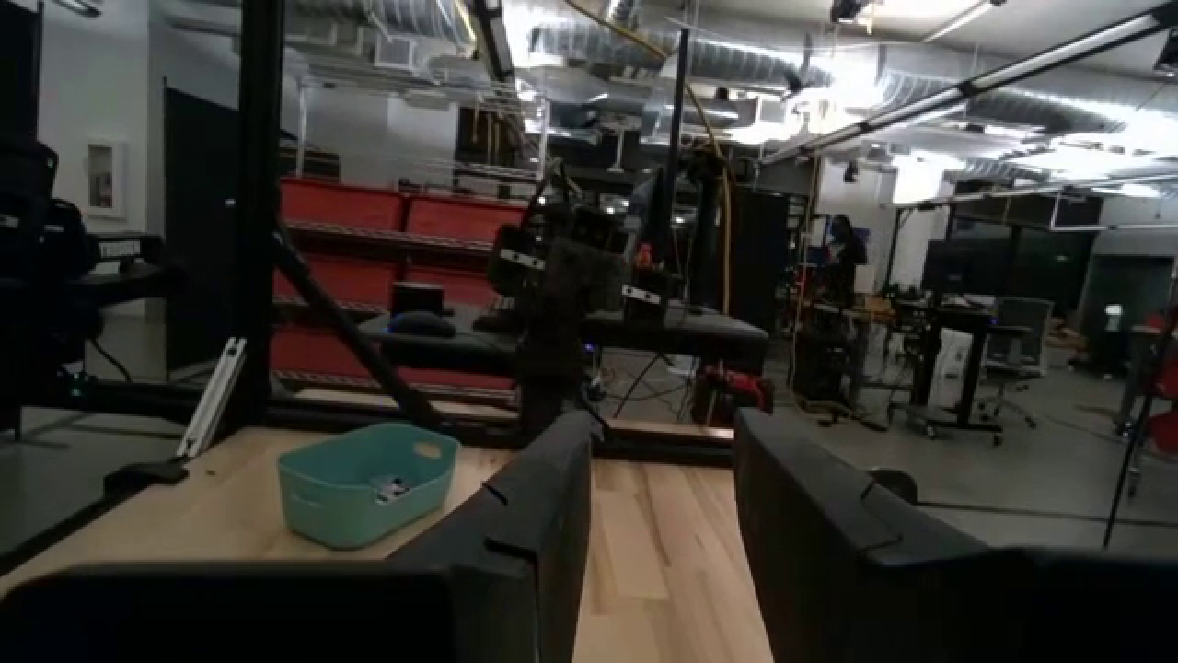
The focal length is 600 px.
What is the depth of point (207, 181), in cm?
299.7
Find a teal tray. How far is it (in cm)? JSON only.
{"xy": [341, 507], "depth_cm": 46.6}
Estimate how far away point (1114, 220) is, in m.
4.92
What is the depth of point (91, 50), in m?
3.58
